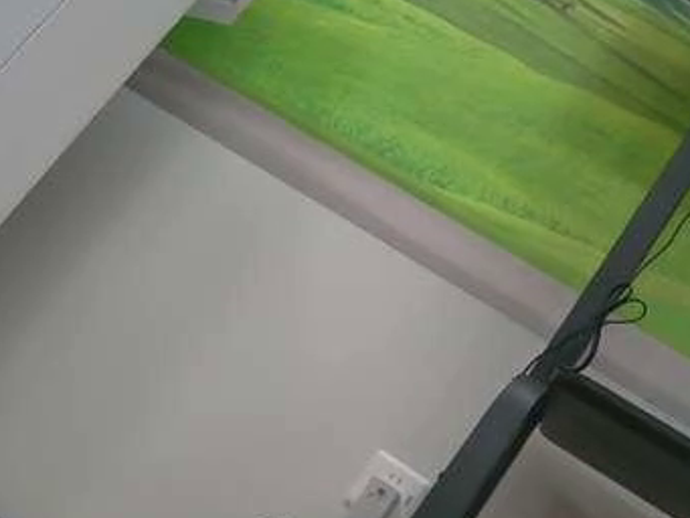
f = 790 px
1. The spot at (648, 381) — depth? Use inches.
41.1 in
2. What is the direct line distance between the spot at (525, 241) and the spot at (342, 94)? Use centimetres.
37.9 cm
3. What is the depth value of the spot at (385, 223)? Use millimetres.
1197 mm
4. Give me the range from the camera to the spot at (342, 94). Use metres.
1.295 m
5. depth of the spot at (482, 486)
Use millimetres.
782 mm
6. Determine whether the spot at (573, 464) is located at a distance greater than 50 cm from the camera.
Yes
